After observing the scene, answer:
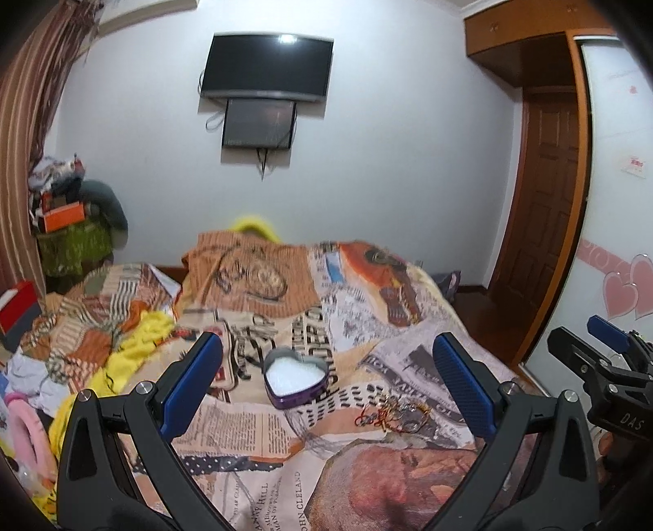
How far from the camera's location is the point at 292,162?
138.7 cm

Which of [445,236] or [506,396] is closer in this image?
[506,396]

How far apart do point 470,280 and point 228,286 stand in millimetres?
2149

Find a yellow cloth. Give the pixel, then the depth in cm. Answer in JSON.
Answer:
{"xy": [141, 342], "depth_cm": 40.0}

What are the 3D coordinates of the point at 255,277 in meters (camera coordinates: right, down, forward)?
(-0.201, 0.041, 0.678)

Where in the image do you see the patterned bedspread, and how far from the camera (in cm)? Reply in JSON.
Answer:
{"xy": [253, 433], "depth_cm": 25.4}

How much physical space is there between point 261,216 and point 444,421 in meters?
1.43

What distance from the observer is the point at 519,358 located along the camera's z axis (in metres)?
1.00

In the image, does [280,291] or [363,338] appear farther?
[280,291]

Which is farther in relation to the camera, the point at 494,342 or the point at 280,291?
the point at 494,342

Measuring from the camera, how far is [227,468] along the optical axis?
7.60 inches

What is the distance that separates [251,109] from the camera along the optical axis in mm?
1153

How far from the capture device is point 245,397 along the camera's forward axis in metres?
0.32

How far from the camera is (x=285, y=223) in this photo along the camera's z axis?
1521mm

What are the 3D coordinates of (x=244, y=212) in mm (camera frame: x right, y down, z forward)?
(-504, -309, 1440)

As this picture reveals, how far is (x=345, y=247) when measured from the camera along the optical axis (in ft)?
3.13

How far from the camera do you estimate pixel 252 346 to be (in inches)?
16.29

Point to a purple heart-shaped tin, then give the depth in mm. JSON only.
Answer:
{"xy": [295, 383], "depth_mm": 336}

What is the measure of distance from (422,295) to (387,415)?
1.677 feet

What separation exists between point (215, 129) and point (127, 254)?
1041 mm
